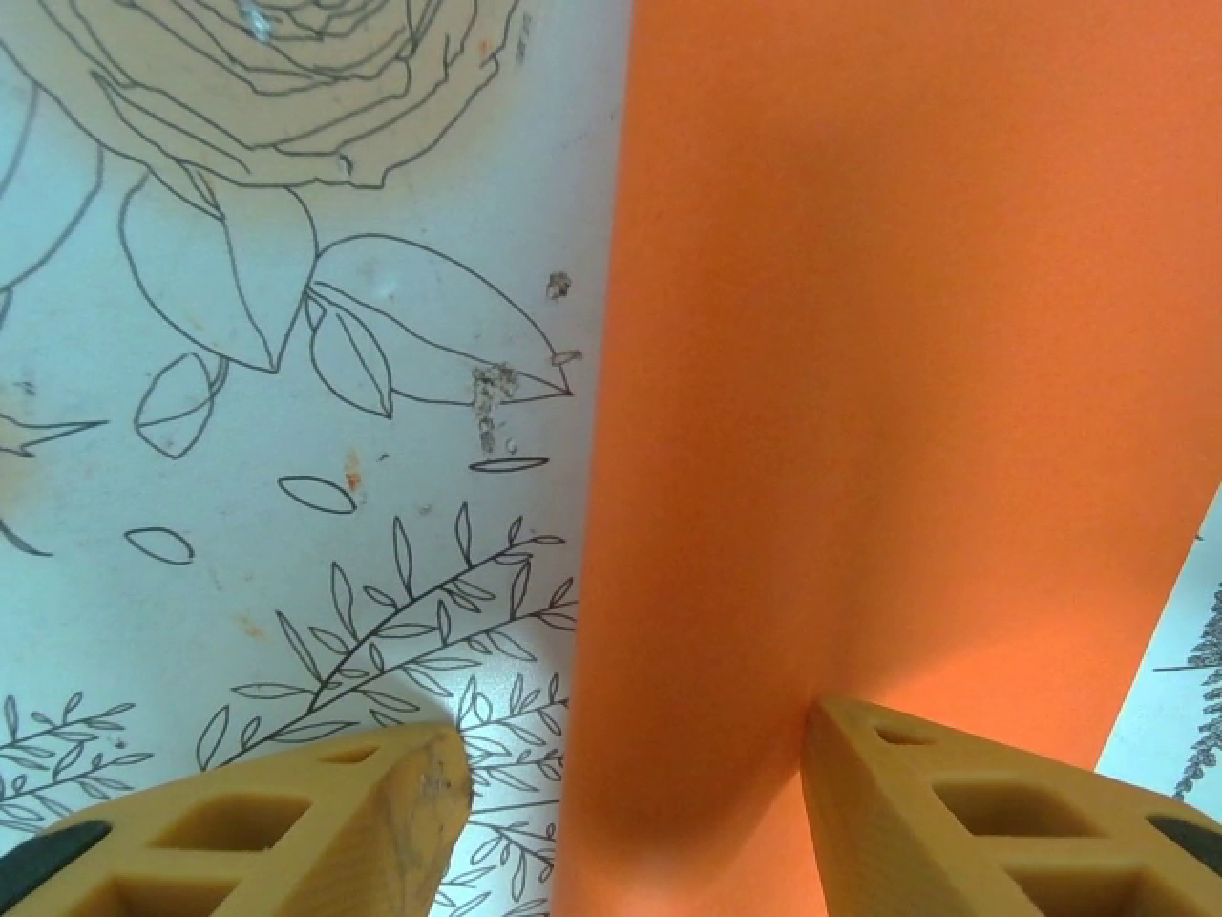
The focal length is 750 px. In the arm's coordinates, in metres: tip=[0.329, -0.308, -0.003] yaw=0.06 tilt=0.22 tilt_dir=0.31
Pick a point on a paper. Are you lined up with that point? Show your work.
Paper: at (308, 230)
Spot straight below the gripper: (618, 738)
Gap right in the image ≈ -0.026 m
Gap up in the image ≈ 0.063 m
Image right, in the arm's axes = (cos(yaw), sin(yaw)) = (cos(0.06), sin(0.06)) = (0.998, 0.060)
Image up, in the arm's axes = (-sin(yaw), cos(yaw)) = (-0.060, 0.998)
Move = gap right · image right + gap up · image up = -0.026 · (0.998, 0.060) + 0.063 · (-0.060, 0.998) = (-0.030, 0.061) m
Goal = tip + move = (0.329, -0.308) + (-0.030, 0.061) = (0.299, -0.247) m
Distance to move = √((-0.030)² + 0.061²) = 0.068 m
Lined up (within 0.02 m)? 0.068 ≥ 0.02, so no
